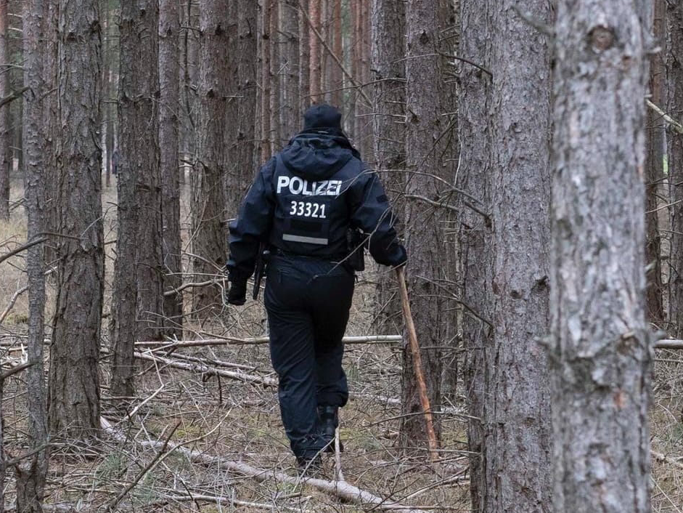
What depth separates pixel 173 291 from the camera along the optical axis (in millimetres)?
23385

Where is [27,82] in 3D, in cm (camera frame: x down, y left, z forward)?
(-140, 252, 1967)

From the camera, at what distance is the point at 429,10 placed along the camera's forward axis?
53.7ft

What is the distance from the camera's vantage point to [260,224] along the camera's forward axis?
15.9 m

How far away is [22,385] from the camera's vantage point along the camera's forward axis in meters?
18.6

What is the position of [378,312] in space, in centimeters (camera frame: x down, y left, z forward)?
(53, -35, 2346)

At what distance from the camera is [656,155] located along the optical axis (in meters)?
66.1

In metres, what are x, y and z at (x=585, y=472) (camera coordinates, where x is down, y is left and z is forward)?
(0.54, -0.60, 6.11)

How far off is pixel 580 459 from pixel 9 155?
37.4 m

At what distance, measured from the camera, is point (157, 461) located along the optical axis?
38.0 ft

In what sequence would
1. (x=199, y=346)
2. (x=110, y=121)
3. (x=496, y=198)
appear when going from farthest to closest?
(x=110, y=121), (x=199, y=346), (x=496, y=198)

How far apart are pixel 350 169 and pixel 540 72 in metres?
6.00

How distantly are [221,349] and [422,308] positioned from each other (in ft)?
20.6

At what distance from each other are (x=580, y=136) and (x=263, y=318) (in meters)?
20.4

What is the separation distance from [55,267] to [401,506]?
470 cm

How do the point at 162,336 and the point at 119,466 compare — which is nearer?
the point at 119,466

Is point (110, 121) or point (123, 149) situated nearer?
point (123, 149)

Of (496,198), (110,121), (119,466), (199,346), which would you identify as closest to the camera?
(496,198)

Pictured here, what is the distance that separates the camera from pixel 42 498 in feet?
43.7

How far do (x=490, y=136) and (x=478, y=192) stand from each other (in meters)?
1.40

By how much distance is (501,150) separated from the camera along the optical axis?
9.51m

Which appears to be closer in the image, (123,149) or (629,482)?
(629,482)

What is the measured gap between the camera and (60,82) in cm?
1488
